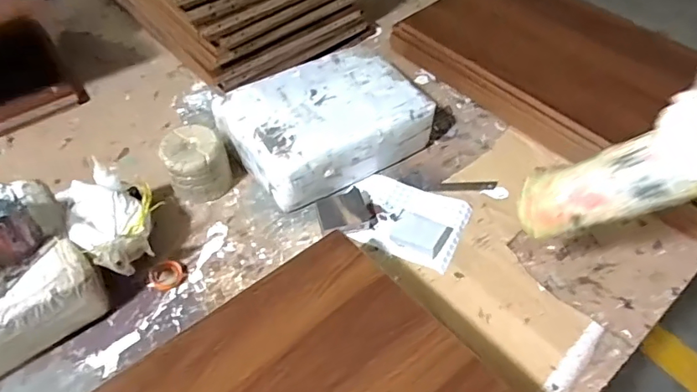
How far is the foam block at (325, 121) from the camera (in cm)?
78.7
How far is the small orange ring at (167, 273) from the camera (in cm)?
66.2
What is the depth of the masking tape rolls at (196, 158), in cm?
73.6
